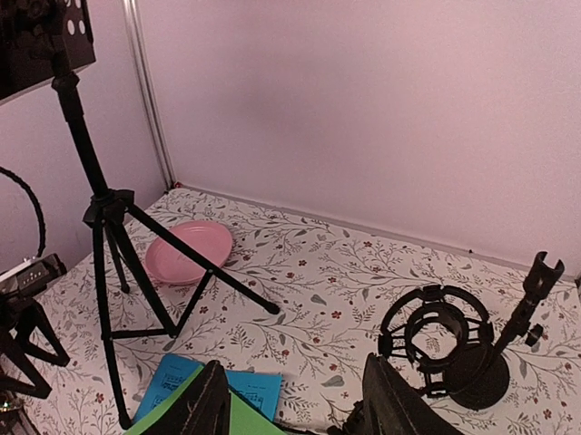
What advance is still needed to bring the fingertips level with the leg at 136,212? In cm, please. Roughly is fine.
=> ~23 cm
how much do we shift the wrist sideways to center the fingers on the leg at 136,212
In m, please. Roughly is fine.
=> left by 0.18 m
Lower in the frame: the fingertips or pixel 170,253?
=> the fingertips
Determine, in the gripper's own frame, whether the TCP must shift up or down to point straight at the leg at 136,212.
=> down
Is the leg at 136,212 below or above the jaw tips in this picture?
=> above
